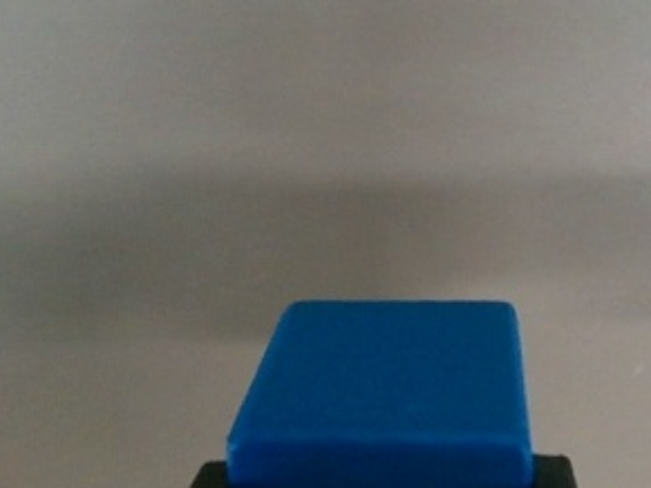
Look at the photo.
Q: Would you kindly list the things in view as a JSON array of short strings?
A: ["blue block", "dark pieces at the bottom edge, probably gripper parts", "plain greyish-beige surface"]
Q: At what distance from the camera does the blue block at (383, 475) appear?
A: 5.7 inches.
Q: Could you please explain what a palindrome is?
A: A palindrome is a word or phrase that reads the same forwards and backwards, such as "level".
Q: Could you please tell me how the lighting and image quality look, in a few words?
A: Dim, slightly grainy, with soft shadows.
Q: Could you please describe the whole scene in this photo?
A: A smooth blue block with rounded corners sits at the bottom of the view, with a dark piece showing on either side of it, probably parts of the gripper. Behind it is a plain greyish-beige surface with a broad, soft shadow across it. Nothing else stands out.
